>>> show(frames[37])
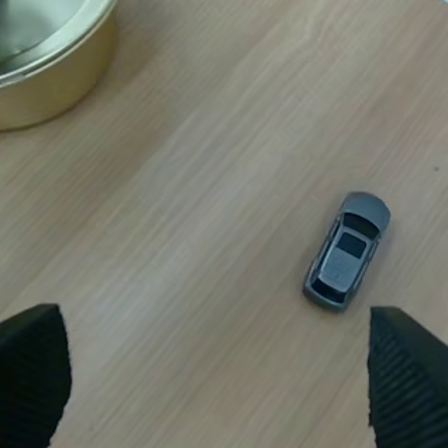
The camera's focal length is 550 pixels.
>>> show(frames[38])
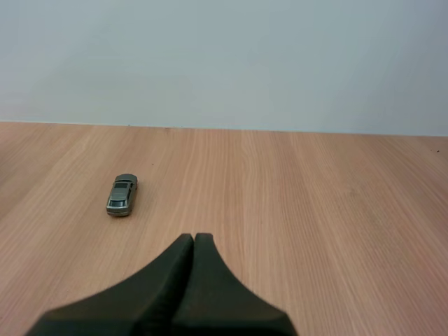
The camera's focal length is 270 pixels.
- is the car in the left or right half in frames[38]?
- Left.
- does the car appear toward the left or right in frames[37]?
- Right.
